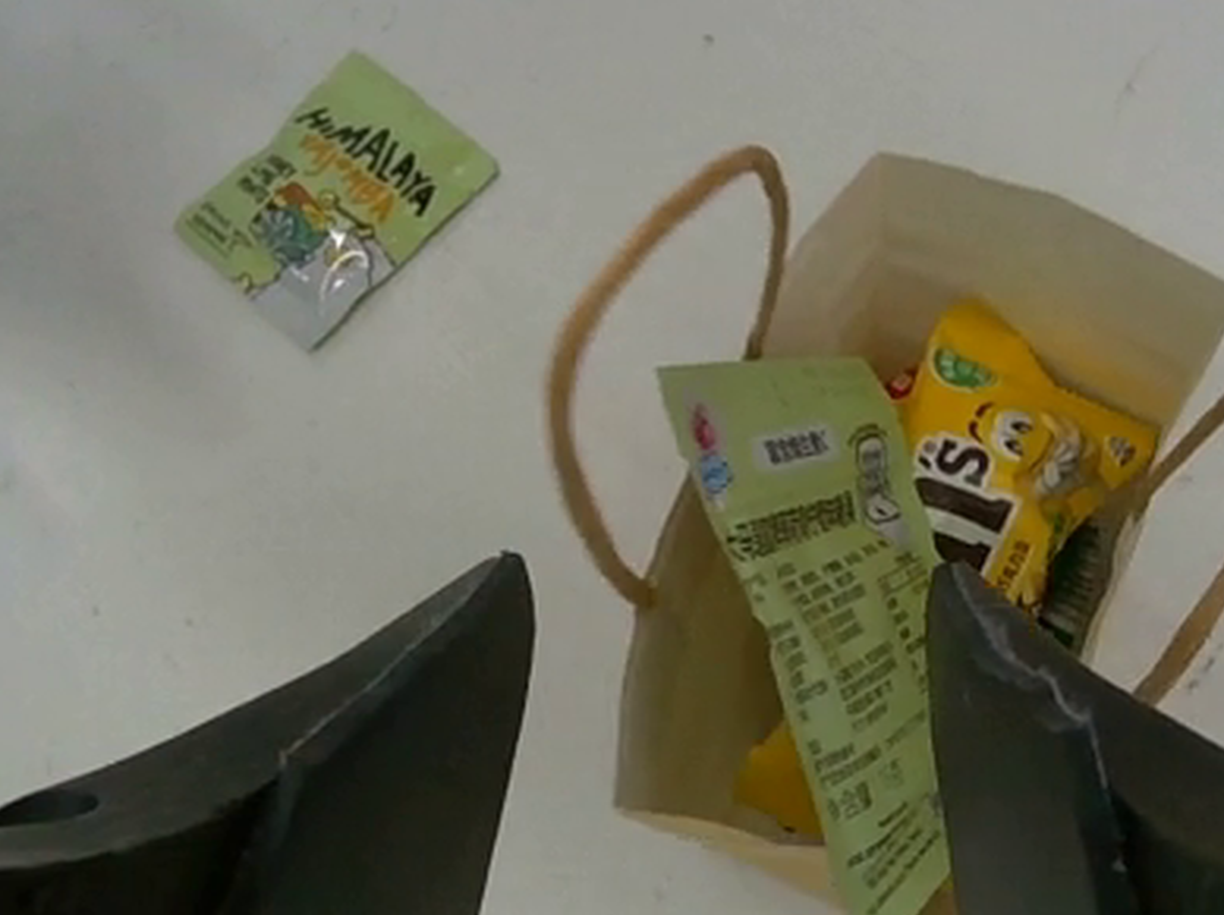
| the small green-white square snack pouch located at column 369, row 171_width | 4in |
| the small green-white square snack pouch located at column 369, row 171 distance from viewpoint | 20in |
